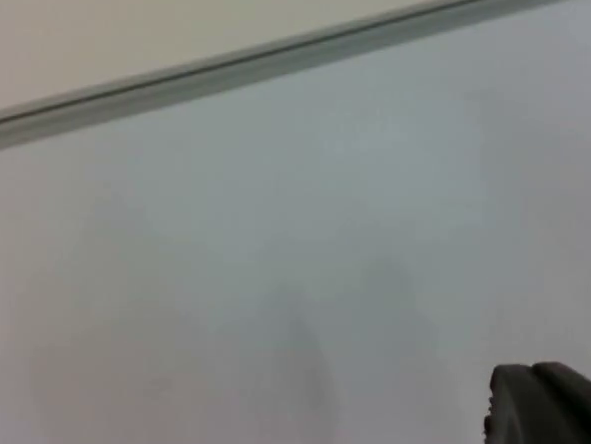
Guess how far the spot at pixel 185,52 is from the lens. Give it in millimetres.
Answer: The spot at pixel 185,52 lies at roughly 259 mm from the camera.
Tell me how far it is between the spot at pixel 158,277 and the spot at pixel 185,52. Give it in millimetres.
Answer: From the spot at pixel 158,277 to the spot at pixel 185,52 it is 98 mm.
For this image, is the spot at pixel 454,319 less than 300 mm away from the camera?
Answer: Yes
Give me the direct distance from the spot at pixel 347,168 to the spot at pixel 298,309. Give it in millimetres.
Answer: In the real scene, the spot at pixel 347,168 and the spot at pixel 298,309 are separated by 60 mm, point to point.
